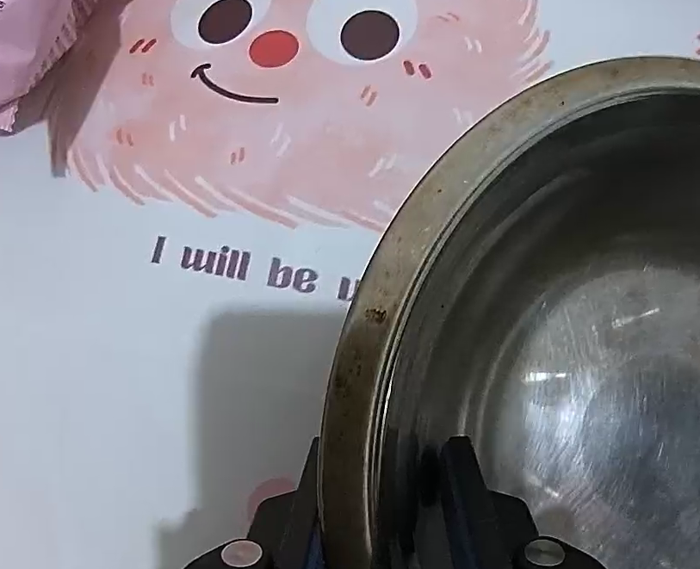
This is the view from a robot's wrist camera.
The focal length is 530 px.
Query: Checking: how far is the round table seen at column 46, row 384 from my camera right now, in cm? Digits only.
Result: 14.7
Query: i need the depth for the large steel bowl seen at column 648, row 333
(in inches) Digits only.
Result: 5.2
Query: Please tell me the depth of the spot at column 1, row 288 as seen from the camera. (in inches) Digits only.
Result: 6.1
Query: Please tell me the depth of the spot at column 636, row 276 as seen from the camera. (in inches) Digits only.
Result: 5.3
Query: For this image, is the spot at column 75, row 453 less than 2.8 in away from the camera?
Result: No.
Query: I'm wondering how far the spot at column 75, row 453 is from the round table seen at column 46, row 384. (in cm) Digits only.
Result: 2.4
